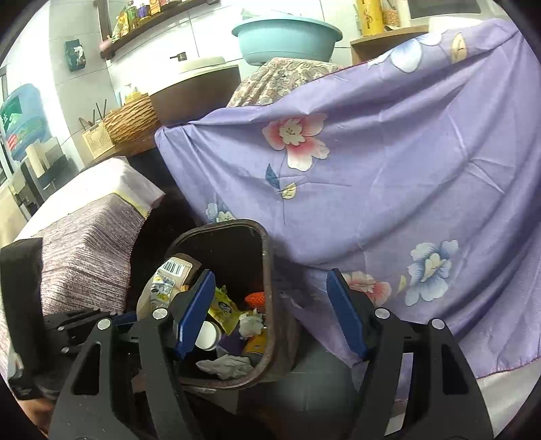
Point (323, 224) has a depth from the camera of 40.3 centimetres.
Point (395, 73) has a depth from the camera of 16.9 centimetres.
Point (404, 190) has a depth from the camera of 23.1 centimetres.
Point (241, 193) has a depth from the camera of 51.9 centimetres.
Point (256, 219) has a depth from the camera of 52.7 centimetres.
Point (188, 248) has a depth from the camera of 41.9 centimetres.
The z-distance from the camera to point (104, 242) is 22.3 centimetres.
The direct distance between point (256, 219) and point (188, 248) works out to 18.6 centimetres.
